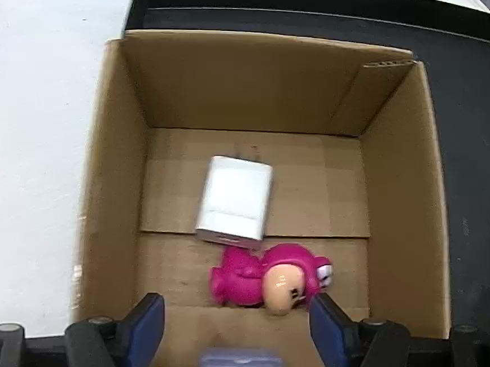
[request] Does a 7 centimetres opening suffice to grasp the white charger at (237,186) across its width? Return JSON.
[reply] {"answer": true}
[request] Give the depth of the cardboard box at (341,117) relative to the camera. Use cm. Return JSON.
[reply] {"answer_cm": 24.9}
